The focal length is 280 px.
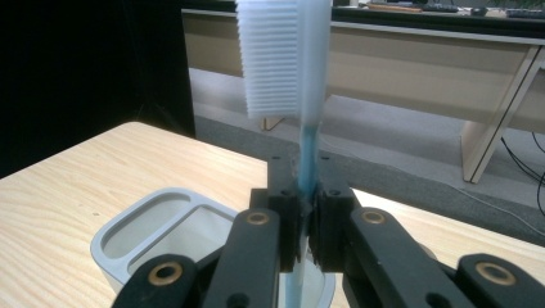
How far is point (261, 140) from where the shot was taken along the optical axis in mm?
1735

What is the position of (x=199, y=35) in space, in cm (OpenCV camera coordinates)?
(-42.8, -70.4, 165.3)

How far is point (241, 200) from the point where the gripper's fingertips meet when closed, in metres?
0.269

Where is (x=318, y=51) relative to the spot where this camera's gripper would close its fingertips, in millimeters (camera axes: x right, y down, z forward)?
(2, -31, -46)

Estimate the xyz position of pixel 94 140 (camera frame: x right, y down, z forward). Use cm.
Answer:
(-32.1, -2.4, 50.2)

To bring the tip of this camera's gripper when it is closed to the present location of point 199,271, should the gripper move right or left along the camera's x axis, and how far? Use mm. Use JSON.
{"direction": "left", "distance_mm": 25}

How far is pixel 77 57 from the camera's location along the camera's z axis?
3.485ft

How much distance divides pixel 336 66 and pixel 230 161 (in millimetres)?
1172

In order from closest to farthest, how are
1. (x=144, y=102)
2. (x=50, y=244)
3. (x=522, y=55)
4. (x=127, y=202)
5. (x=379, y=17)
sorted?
(x=50, y=244) < (x=127, y=202) < (x=379, y=17) < (x=522, y=55) < (x=144, y=102)

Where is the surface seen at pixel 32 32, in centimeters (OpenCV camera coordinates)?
(-79.2, -40.2, 92.0)

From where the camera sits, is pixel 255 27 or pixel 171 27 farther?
pixel 171 27

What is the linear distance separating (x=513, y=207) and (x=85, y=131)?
1.912 meters

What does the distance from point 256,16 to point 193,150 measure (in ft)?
1.400

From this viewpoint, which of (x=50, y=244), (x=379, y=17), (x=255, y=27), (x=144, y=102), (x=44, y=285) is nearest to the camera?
(x=255, y=27)

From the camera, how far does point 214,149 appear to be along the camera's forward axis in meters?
0.479

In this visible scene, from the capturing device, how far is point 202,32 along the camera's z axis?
5.367 ft

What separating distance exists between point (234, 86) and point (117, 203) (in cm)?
222.9

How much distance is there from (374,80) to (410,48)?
0.210 metres

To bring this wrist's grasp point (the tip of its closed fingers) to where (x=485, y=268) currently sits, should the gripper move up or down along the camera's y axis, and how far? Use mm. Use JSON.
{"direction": "down", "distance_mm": 17}

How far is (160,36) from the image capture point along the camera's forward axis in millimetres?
1201

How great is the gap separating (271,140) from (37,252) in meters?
1.467

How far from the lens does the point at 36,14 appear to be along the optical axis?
917mm

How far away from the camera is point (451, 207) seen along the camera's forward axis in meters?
1.260

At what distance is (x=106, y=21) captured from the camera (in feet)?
3.685

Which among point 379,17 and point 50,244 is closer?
point 50,244

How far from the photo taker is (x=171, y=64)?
1.264m
